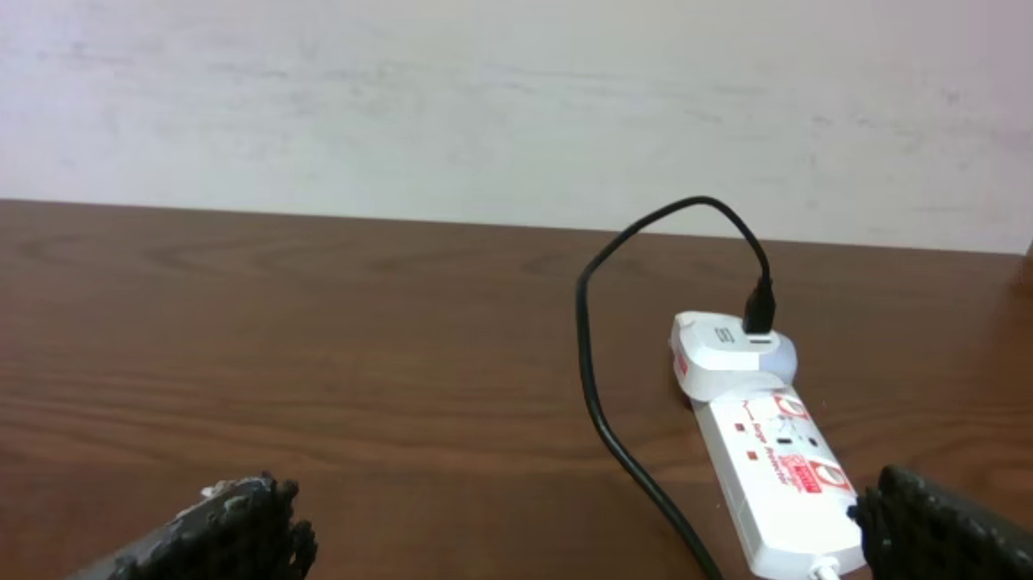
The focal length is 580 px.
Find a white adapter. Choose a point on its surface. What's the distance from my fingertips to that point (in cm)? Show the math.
Where the fingertips would meet: pixel (563, 529), depth ~ 9.5 cm
White adapter: pixel (786, 483), depth ~ 29.6 cm
Ahead = object depth - fingertip depth = 29.6 - 9.5 = 20.1 cm
Right of the fingertips ~ 11.4 cm
Down from the fingertips ~ 5.0 cm
Total distance = sqrt(ahead**2 + right**2 + down**2) = sqrt(20.1**2 + 11.4**2 + 5.0**2) = 23.6 cm
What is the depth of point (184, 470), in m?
0.308
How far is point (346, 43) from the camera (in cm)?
52.2
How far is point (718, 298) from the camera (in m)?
0.508
